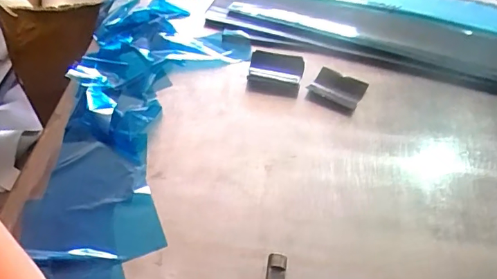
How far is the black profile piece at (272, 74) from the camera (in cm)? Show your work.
Opposite edges: (248, 69), (301, 78)
True span ≈ 6.5 cm
Span in the image = √((301 - 248)² + (78 - 69)²) = 54 px
Focal length ≈ 470 px
Distance = focal length × true span / span in the image = 470 × 6.5 / 54 = 56.6 cm
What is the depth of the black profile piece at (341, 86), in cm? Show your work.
Opposite edges: (316, 77), (362, 98)
True span ≈ 5.9 cm
Span in the image = √((362 - 316)² + (98 - 77)²) = 51 px
Distance = focal length × true span / span in the image = 470 × 5.9 / 51 = 54.4 cm
